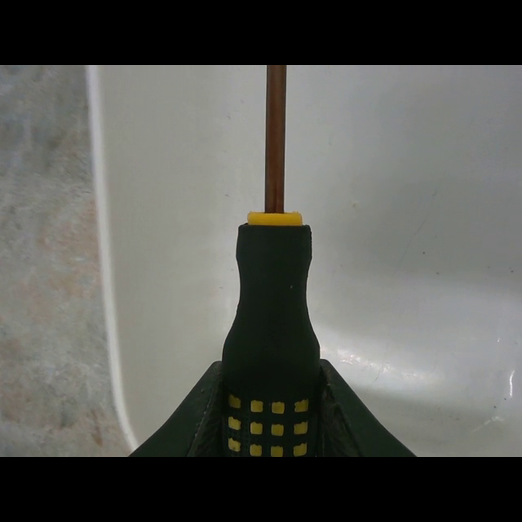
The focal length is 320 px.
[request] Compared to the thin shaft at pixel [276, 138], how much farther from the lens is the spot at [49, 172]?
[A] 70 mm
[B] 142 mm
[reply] [B] 142 mm
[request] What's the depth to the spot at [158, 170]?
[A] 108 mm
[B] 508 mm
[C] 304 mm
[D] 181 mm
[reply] [D] 181 mm
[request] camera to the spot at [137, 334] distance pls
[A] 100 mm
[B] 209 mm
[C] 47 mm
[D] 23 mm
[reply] [B] 209 mm
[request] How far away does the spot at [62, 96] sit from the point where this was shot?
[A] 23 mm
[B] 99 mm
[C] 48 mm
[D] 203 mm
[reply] [D] 203 mm
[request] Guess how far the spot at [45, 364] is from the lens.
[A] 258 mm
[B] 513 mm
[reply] [A] 258 mm
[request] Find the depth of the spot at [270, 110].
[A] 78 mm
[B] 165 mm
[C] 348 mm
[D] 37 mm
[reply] [A] 78 mm
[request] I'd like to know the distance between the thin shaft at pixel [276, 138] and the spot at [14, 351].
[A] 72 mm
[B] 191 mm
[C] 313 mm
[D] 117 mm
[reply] [C] 313 mm
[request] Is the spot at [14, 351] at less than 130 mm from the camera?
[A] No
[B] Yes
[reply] [A] No
